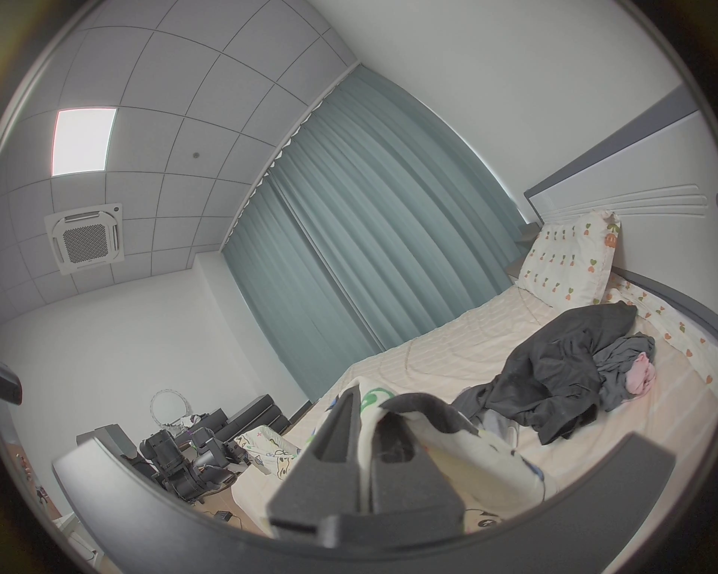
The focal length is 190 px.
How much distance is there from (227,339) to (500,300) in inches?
127.48

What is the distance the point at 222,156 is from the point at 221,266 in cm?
179.8

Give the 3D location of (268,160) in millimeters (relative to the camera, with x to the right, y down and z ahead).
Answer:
(-1115, -1580, 2004)

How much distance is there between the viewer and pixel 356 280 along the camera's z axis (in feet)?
6.220

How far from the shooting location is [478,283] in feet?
4.701

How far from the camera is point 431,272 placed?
1.582 meters

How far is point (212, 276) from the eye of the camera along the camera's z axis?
257.3 cm

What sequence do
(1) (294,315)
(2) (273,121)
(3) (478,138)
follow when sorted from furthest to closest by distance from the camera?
(1) (294,315) > (2) (273,121) > (3) (478,138)

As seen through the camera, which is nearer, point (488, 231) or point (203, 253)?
point (488, 231)

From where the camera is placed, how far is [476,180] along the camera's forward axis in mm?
1269

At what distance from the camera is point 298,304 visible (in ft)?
7.500

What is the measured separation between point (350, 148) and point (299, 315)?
6.381 feet

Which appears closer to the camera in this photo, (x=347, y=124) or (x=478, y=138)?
(x=478, y=138)

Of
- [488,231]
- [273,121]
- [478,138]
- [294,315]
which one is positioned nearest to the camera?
[478,138]

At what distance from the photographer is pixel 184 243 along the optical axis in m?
2.163

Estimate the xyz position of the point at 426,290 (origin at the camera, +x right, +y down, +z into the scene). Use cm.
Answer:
(59.8, 3.1, 163.3)

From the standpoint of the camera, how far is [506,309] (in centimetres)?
86.7

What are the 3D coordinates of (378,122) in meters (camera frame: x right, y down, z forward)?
(0.191, -1.533, 1.454)

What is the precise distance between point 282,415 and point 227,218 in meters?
2.913

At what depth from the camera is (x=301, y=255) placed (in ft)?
6.954

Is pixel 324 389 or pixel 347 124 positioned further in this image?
pixel 324 389

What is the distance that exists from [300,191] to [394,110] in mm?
1272

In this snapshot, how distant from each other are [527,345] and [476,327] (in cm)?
54.3
